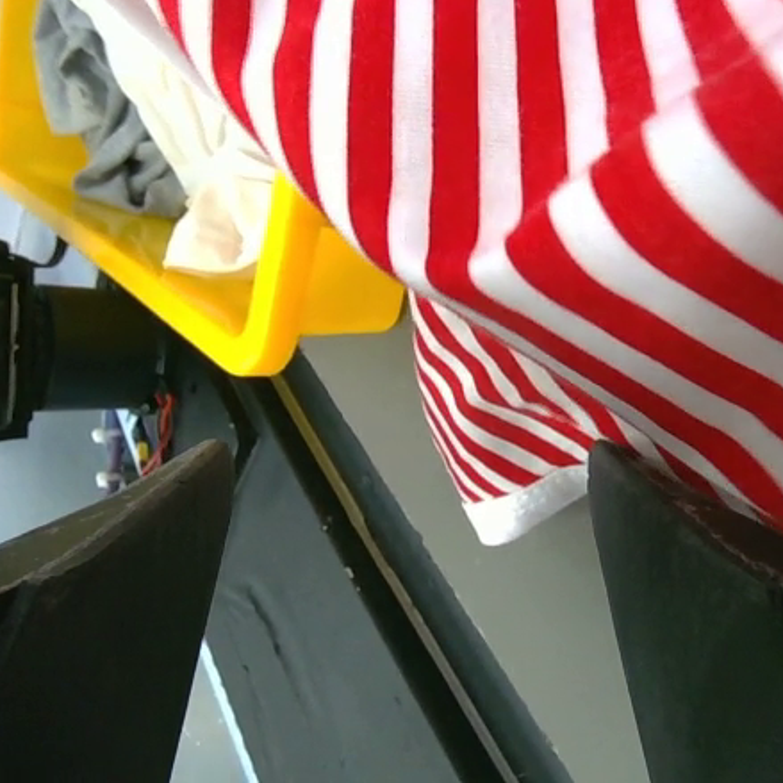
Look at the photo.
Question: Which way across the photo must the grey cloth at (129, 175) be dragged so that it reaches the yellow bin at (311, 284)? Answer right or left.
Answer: Right.

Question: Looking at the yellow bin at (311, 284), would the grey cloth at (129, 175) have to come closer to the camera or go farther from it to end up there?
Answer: Closer.

